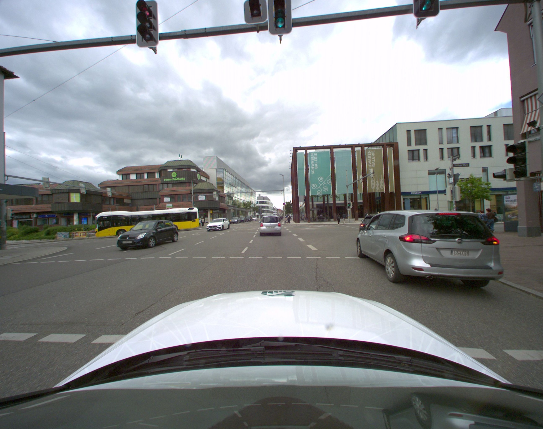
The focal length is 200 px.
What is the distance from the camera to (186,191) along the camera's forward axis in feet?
145

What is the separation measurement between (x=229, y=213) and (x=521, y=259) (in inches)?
2701

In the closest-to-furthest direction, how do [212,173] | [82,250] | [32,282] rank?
[32,282] < [82,250] < [212,173]

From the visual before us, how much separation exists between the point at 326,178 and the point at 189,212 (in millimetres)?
22445

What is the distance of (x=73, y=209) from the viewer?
36.7m

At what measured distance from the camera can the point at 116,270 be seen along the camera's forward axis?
5850mm

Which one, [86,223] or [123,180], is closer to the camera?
[86,223]

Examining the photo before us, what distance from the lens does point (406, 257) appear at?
410cm

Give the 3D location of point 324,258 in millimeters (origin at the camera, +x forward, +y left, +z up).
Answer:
(6892, -1677, -1520)

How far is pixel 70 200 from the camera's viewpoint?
36691 millimetres

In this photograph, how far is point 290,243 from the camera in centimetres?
1098

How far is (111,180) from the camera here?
5174 centimetres

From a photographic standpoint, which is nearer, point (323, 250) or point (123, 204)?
point (323, 250)

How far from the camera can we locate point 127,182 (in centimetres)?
5051

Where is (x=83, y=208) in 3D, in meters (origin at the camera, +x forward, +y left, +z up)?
(37.85, 35.76, 0.93)

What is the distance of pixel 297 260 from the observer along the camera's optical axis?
22.1 feet

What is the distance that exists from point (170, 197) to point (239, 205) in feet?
78.9

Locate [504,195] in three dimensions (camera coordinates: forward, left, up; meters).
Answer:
(14.09, -15.87, 1.24)

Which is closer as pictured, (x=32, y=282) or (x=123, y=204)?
(x=32, y=282)

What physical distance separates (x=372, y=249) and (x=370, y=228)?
64 centimetres

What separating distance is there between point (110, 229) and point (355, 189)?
35.5 metres

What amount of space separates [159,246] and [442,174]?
145ft

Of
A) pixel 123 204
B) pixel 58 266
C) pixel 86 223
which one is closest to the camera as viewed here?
pixel 58 266
